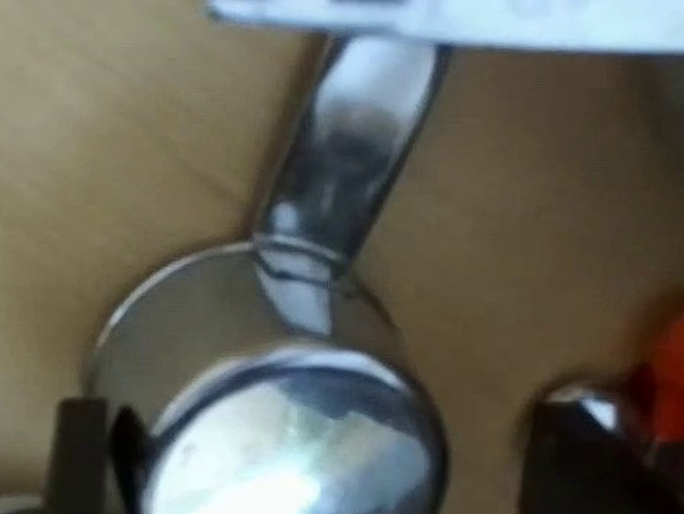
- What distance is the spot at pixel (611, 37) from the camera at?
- About 13.7 cm
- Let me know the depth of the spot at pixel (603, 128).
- About 18.8 cm
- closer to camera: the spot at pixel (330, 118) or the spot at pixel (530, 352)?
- The spot at pixel (330, 118)
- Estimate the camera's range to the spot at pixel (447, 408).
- About 19.6 cm
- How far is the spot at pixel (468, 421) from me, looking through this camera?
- About 19.9 cm
